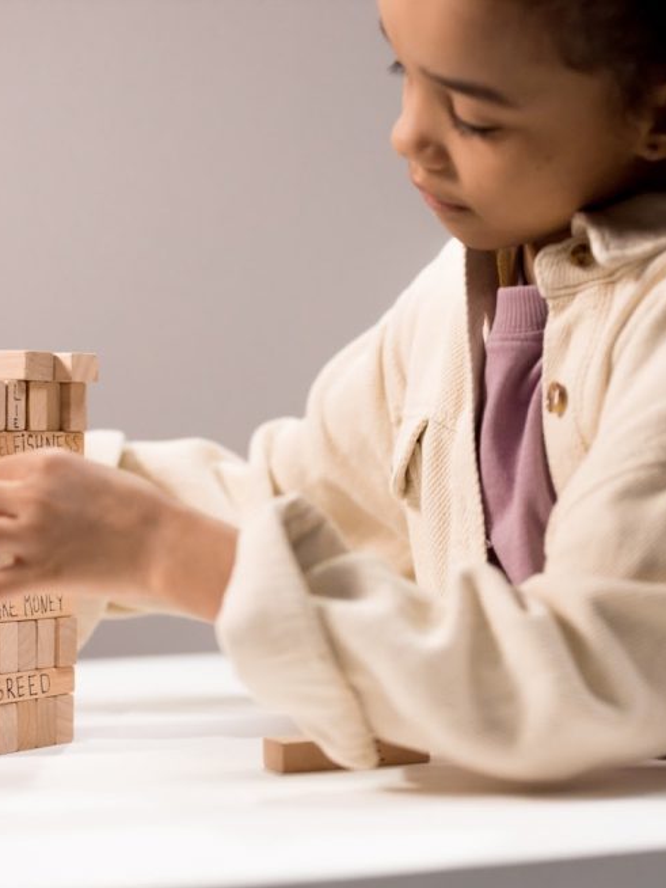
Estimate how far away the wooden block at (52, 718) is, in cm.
98.9
